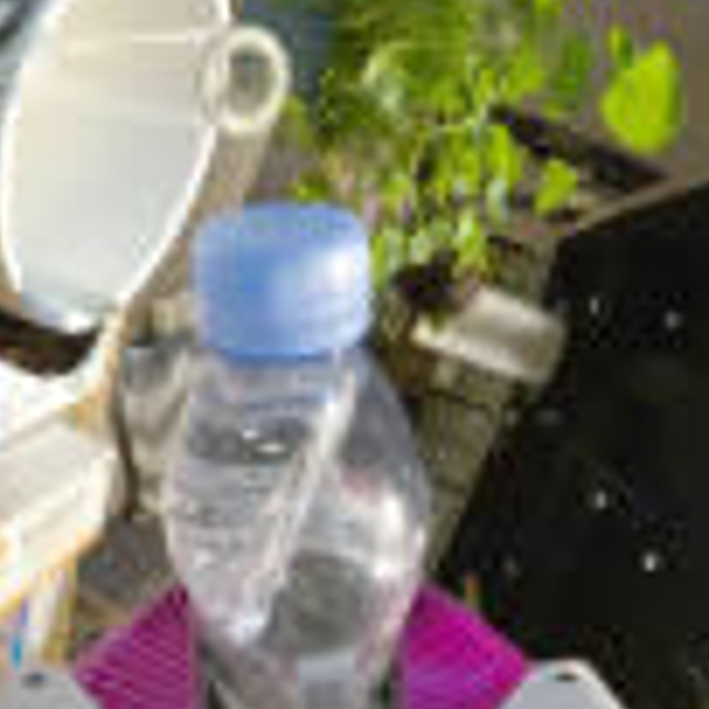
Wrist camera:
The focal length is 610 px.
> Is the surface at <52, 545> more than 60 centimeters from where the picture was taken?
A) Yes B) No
B) No
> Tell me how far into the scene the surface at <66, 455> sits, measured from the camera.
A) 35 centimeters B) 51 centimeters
A) 35 centimeters
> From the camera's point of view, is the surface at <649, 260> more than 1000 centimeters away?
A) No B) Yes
A) No
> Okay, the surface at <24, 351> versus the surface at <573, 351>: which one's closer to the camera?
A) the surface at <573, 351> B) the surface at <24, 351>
B) the surface at <24, 351>
